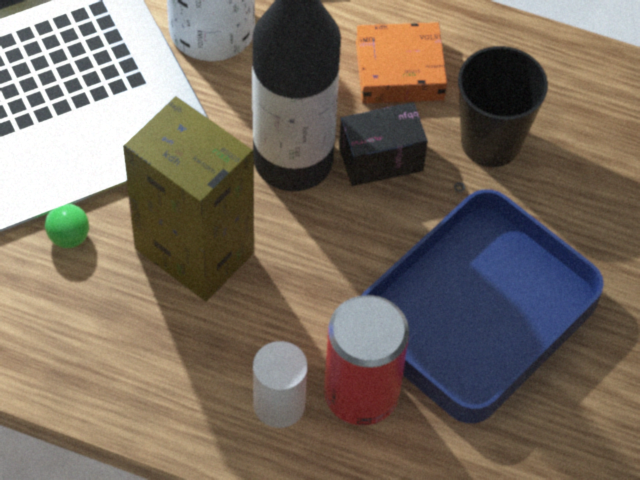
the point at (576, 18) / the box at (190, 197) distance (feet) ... 4.4
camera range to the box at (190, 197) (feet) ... 4.7
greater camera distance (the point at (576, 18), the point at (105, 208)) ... point at (576, 18)
